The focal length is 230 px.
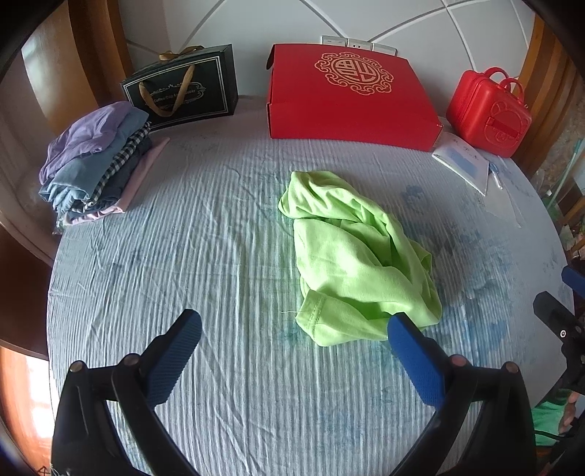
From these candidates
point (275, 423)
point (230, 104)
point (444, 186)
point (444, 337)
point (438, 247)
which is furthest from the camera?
point (230, 104)

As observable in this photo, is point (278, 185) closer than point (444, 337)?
No

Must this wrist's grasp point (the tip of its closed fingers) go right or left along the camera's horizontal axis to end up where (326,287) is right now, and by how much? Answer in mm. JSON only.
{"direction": "right", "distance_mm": 34}

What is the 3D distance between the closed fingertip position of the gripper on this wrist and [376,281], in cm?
10.2

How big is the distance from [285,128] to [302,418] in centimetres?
46.8

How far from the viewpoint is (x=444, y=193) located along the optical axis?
0.369 meters

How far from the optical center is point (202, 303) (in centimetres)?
26.7

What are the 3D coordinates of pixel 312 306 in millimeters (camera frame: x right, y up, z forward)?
(19, -52, 195)

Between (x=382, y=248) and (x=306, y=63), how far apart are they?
0.420 m

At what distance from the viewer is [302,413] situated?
0.206 meters

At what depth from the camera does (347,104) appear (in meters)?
0.347

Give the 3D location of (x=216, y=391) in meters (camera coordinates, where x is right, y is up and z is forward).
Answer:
(-0.088, -0.169, 0.216)

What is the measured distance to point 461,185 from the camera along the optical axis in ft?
1.262

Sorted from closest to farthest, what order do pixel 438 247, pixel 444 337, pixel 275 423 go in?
1. pixel 275 423
2. pixel 444 337
3. pixel 438 247

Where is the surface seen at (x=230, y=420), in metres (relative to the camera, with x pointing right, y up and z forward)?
(-0.072, -0.202, 0.199)

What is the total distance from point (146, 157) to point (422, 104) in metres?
0.613

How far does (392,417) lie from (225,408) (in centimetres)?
20.1

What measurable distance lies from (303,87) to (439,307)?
0.434 m

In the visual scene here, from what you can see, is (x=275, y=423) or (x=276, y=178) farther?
(x=276, y=178)

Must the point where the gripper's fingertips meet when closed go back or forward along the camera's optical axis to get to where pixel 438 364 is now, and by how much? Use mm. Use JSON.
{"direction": "back", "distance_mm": 68}

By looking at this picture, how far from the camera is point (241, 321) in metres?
0.258

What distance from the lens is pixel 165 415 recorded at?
192mm

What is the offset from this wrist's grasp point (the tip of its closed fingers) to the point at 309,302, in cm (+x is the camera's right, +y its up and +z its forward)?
(1.7, -1.5, 6.6)

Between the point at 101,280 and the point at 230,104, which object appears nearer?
the point at 101,280

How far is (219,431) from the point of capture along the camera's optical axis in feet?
0.624

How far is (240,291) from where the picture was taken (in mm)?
276

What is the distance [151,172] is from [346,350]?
0.472m
